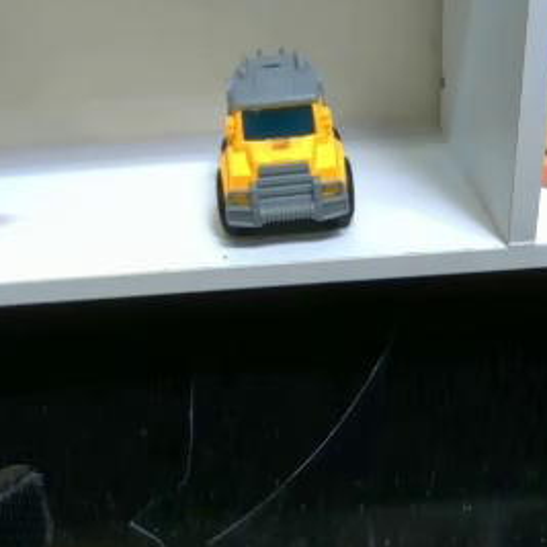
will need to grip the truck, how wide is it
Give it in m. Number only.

0.057

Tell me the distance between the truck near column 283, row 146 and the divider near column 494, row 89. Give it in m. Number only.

0.101

